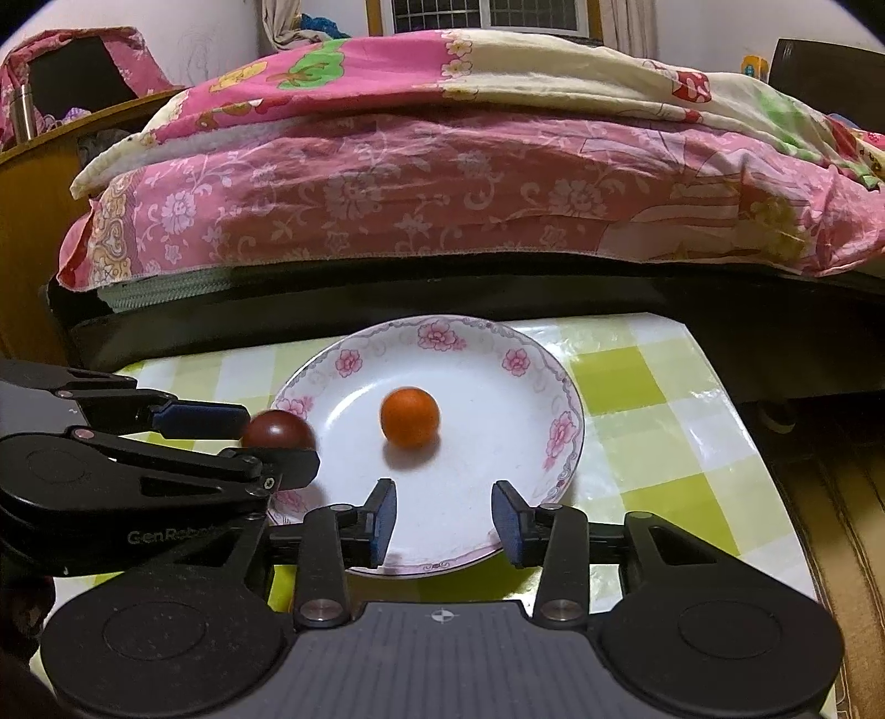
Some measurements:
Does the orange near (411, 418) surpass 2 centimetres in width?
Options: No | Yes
Yes
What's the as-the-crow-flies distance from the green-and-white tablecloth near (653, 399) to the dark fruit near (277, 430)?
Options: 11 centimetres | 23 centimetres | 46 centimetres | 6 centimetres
23 centimetres
